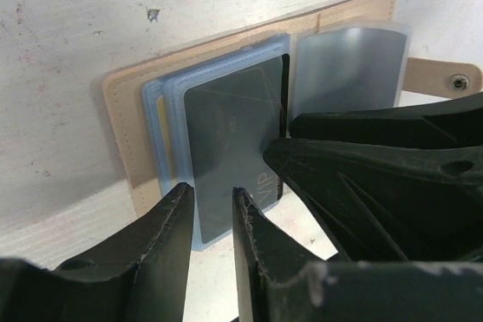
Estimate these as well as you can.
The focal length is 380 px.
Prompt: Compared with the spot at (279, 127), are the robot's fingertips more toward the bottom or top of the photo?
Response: The robot's fingertips are nearer the bottom of the photo than the spot at (279, 127).

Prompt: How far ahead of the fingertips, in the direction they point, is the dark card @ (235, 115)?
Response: About 3 cm along the axis.

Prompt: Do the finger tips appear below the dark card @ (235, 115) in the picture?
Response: Yes.

